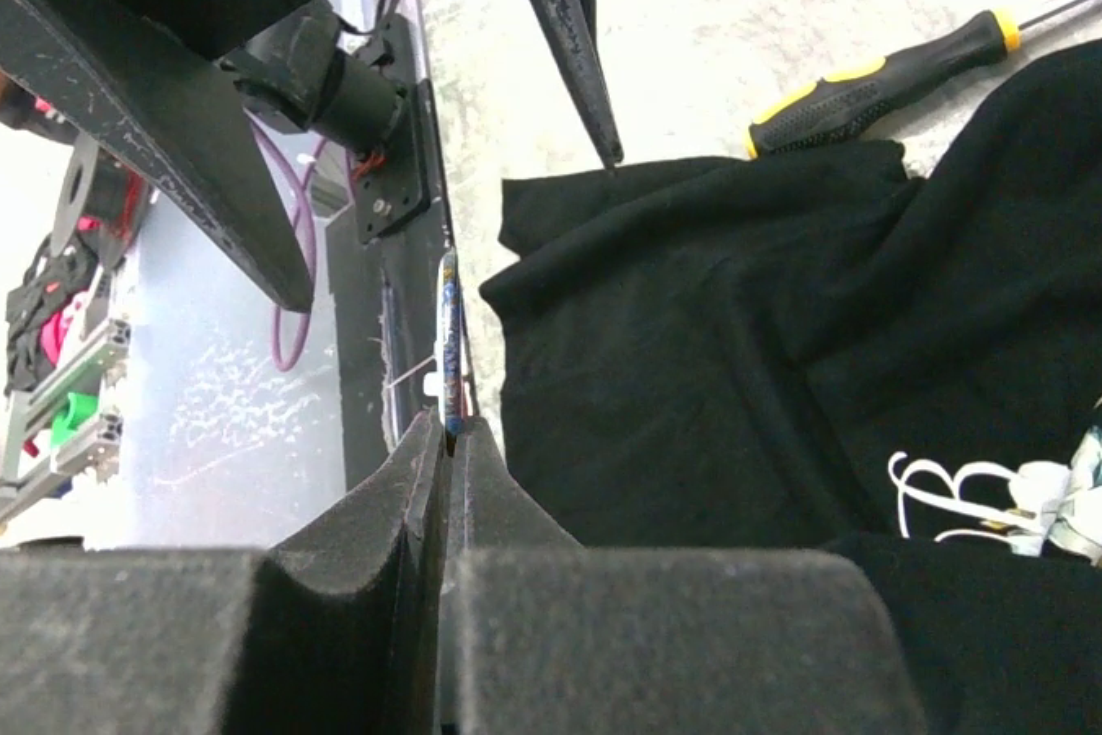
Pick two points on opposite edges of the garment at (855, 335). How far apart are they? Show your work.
Physical span ≈ 14.6 cm
Opposite edges: (810, 150), (896, 505)
Apparent span = √((896 - 810)² + (505 - 150)²) = 365 px
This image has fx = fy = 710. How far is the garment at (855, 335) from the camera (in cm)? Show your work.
Depth = focal length × physical span / apparent span = 710 × 14.6 / 365 = 28.4 cm
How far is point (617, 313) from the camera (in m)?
0.362
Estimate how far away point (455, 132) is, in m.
0.503
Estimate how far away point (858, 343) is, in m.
0.281
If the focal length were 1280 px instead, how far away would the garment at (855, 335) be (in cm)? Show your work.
Depth = focal length × physical span / apparent span = 1280 × 14.6 / 365 = 51.2 cm
